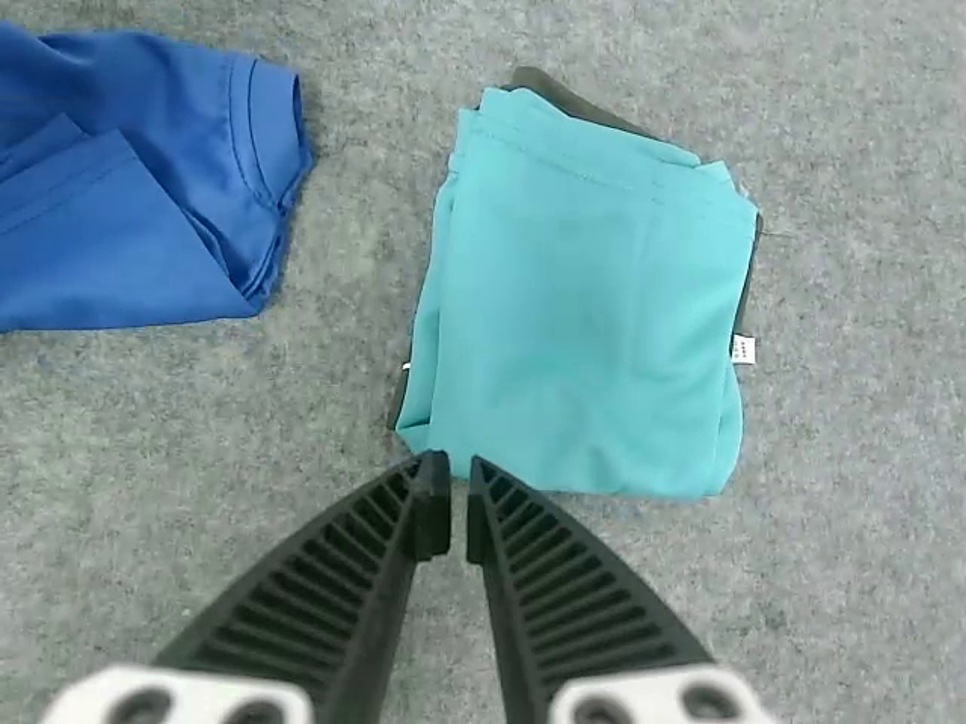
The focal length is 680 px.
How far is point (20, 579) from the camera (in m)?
0.260
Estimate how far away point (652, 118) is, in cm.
36.9
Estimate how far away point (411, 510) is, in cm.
11.6
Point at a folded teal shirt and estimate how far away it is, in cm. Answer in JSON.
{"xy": [589, 288], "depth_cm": 30.2}
